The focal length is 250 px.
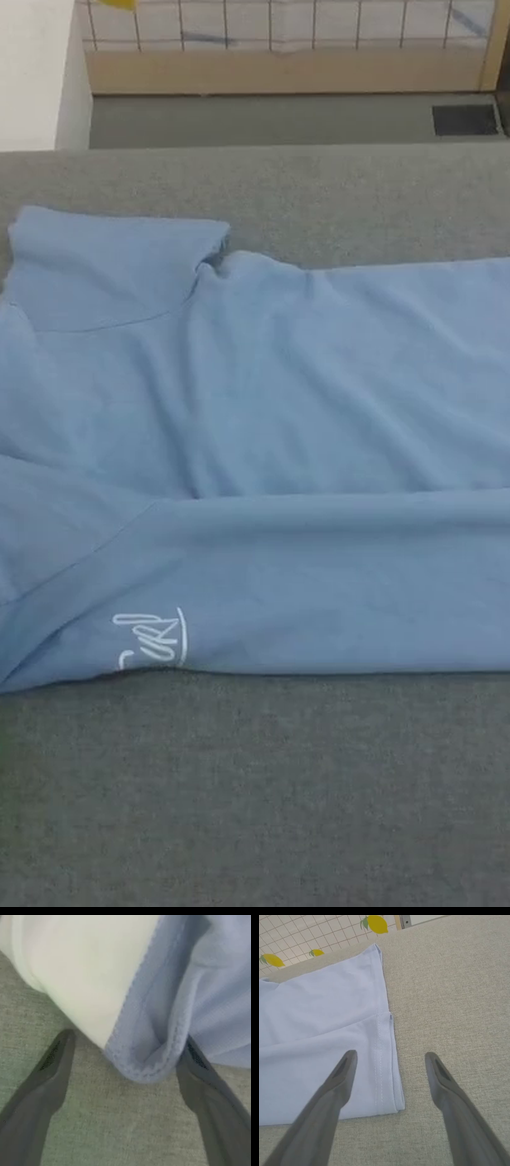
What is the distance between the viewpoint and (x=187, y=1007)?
0.093 meters

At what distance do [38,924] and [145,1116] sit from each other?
92 mm

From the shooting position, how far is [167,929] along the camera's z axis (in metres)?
0.092

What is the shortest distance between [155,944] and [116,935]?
1.6cm

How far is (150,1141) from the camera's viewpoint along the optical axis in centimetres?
11.7

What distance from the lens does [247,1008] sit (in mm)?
99

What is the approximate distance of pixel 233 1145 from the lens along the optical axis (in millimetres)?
65

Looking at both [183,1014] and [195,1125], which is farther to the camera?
[195,1125]

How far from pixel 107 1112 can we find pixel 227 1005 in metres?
0.068

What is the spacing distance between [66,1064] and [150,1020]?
37 mm

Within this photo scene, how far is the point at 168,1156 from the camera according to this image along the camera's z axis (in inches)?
4.74

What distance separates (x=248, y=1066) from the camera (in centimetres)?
10.7

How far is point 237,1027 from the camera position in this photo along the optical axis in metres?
0.101

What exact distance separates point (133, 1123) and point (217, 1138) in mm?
51

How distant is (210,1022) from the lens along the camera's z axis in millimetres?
100

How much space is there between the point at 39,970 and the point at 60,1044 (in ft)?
0.094

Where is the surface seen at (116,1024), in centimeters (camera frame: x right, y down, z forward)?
(-0.4, -0.7, 9.5)

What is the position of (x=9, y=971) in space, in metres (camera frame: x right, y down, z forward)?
(-0.045, -0.027, 0.090)

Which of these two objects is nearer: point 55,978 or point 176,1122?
point 55,978

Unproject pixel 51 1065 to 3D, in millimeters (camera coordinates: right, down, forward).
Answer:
(-26, 8, 85)
